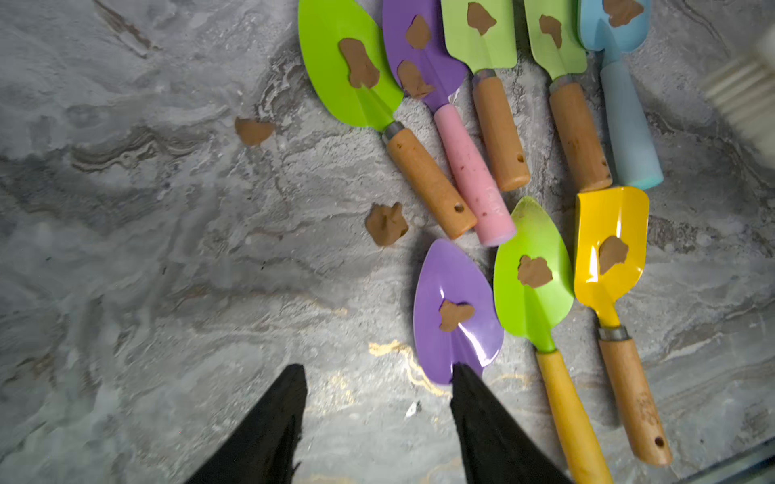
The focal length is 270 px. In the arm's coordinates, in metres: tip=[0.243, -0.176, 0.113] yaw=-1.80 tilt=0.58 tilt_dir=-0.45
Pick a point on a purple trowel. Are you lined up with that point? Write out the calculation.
Purple trowel: at (457, 310)
Spot straight below the gripper: (361, 318)
Error right in the picture ≈ 0.071 m
Error up in the picture ≈ 0.003 m
Picture right, in the arm's axes = (cos(yaw), sin(yaw)) = (cos(-1.80), sin(-1.80)) = (-0.227, -0.974)
Picture up, in the arm's axes = (-sin(yaw), cos(yaw)) = (0.974, -0.227)
Move = error right × picture right + error up × picture up = 0.071 × (-0.227, -0.974) + 0.003 × (0.974, -0.227) = (-0.013, -0.070) m
New position = tip + move = (0.243, -0.176) + (-0.013, -0.070) = (0.230, -0.246) m
Distance to move = √((-0.013)² + (-0.070)²) = 0.071 m
Lined up (within 0.02 m)? 0.071 ≥ 0.02, so no
